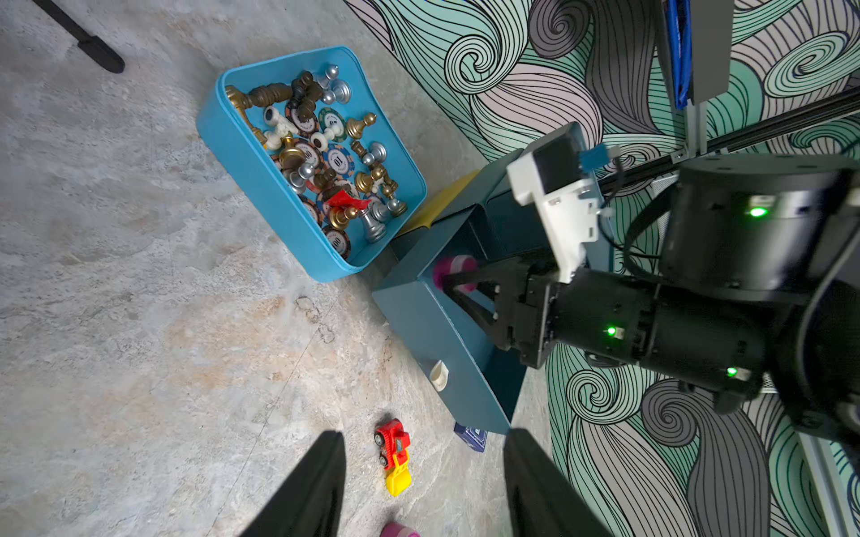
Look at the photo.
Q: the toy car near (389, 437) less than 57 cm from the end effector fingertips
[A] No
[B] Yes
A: B
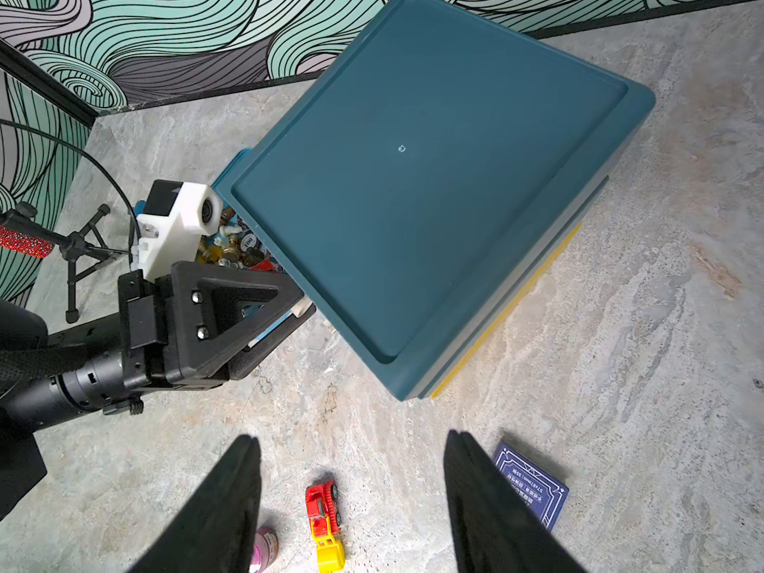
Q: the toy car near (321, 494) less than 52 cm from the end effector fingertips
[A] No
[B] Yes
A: B
